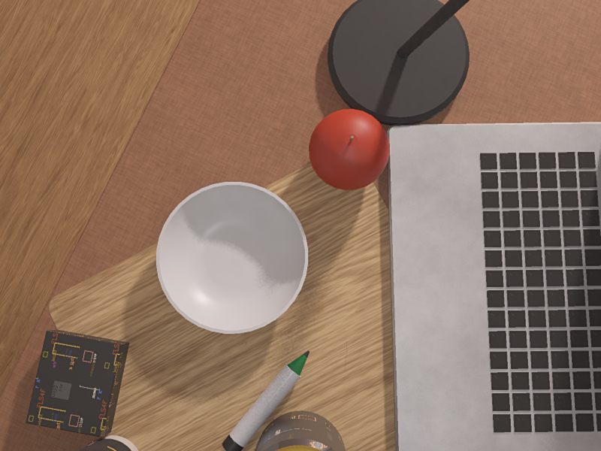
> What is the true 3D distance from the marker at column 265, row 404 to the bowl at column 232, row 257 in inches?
5.6 in
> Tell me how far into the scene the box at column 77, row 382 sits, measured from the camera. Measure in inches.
22.5 in
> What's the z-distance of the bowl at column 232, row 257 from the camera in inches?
23.9 in
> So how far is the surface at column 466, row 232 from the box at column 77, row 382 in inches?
15.3 in
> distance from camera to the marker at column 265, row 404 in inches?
22.7 in
